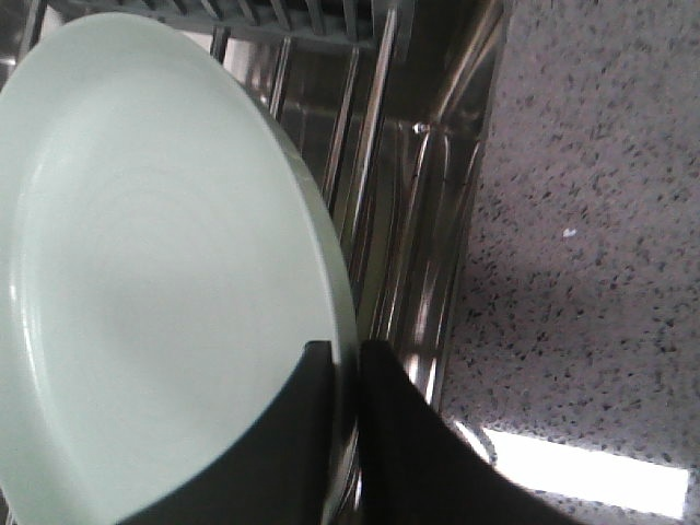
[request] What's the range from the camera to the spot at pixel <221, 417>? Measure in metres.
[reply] 0.156 metres
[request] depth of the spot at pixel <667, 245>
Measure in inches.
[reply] 7.2 inches
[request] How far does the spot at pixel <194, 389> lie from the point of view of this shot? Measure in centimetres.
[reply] 16.2 centimetres
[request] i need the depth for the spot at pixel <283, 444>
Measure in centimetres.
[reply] 7.7 centimetres
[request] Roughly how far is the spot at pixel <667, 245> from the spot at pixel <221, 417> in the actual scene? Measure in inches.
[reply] 6.0 inches
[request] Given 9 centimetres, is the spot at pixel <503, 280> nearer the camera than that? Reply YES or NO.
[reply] NO
